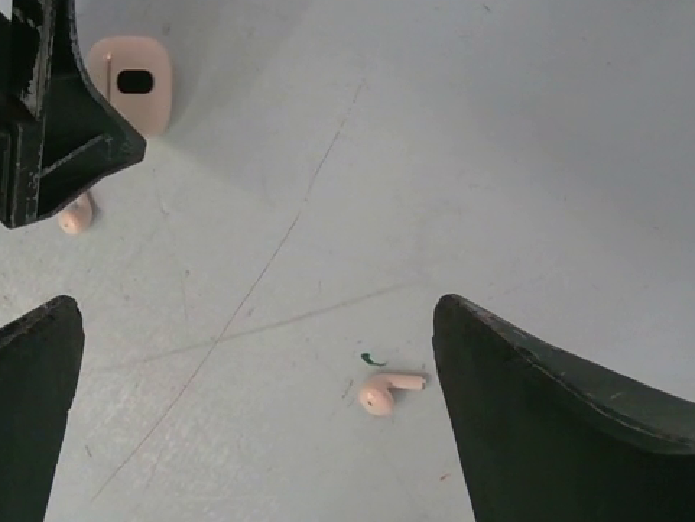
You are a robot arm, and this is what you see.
**distance the pink case @ [133, 81] and the surface at [675, 297]
Use cm.**
~28.2 cm

**How far is the surface at [441, 237] away from the surface at [483, 461] (cm)?**
~19.0 cm

**From where this photo was taken, how far away is the surface at [606, 135] (cm)?**
~29.8 cm

**What's the range from the camera to the pink case @ [133, 81] (cm)?**
~32.1 cm

**What's the z-distance of the surface at [441, 354] from the camera (cm)?**
~14.8 cm

**In this picture, how far from the camera is the surface at [483, 461] (cm)?**
~12.2 cm

**What depth would a depth sensor at the camera report for the surface at [675, 297] (cm)?**
~29.5 cm

**Depth estimate for the surface at [194, 479], please. Use cm.**
~31.7 cm

